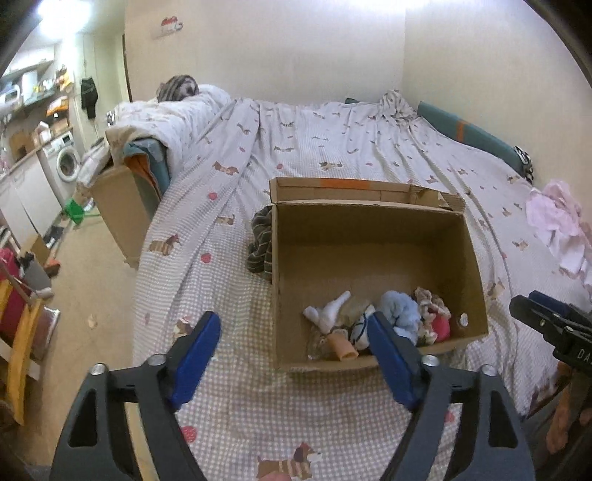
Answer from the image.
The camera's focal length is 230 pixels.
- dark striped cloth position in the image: (x=261, y=244)
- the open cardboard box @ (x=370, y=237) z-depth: 0.341 metres
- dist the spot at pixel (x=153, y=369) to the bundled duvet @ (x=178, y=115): 0.751 metres
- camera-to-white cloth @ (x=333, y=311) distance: 0.283 metres
